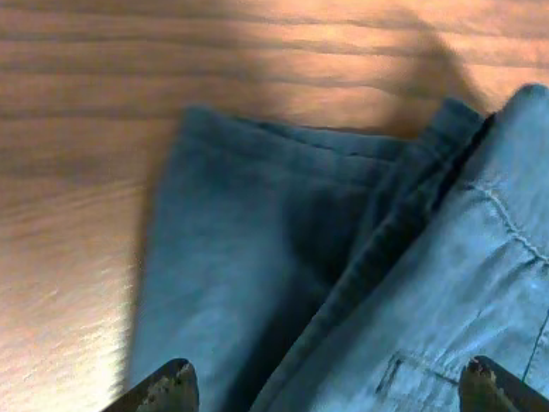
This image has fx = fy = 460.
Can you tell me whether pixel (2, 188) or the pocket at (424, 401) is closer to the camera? It looks like pixel (2, 188) is nearer.
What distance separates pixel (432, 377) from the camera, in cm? About 18.3 cm.
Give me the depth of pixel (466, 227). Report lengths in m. Estimated at 0.186 m.
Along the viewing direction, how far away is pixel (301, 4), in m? That's 0.183 m.
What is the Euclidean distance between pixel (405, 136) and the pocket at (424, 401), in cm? It's about 11.2 cm.
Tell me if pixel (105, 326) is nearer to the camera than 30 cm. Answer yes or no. yes
